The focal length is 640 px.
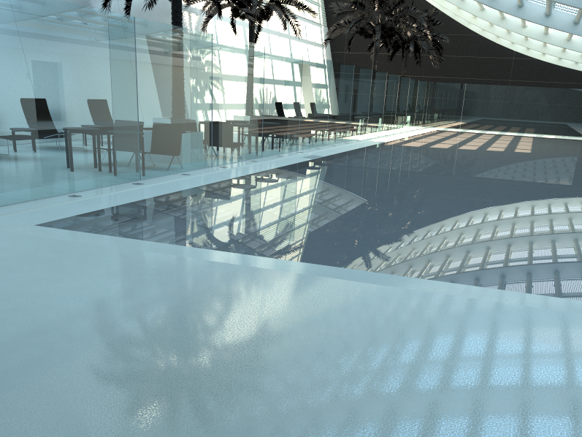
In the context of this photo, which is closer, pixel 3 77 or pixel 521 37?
pixel 3 77

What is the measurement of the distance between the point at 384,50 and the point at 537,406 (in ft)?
137

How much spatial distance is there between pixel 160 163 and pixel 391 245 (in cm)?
607

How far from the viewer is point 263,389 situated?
11.8 feet

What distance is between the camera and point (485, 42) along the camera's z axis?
41244 millimetres

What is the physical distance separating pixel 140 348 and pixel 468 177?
41.6ft

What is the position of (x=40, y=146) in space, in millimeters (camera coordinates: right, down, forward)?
(-3532, -983, 9379)

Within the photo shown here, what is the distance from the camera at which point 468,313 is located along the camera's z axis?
5.15 meters

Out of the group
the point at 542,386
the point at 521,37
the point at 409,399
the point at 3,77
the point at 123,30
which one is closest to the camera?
the point at 409,399

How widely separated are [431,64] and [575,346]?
39.9 m

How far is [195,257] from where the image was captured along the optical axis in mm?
6626

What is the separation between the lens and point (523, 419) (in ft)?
11.0

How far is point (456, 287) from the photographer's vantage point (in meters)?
6.04

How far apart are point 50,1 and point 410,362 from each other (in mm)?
7763

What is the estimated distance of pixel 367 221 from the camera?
9.28m

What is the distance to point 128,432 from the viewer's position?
3038 millimetres

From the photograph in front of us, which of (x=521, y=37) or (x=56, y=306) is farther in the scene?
(x=521, y=37)

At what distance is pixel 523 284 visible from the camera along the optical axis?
6.30m

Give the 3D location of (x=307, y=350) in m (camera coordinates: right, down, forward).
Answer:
(0.11, 0.88, 4.21)

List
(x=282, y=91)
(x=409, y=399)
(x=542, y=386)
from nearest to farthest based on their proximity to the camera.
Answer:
(x=409, y=399) → (x=542, y=386) → (x=282, y=91)

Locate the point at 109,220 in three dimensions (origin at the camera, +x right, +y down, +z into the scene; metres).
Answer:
(-2.34, 0.04, 8.41)

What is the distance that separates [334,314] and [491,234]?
14.7ft

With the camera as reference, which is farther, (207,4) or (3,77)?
(207,4)
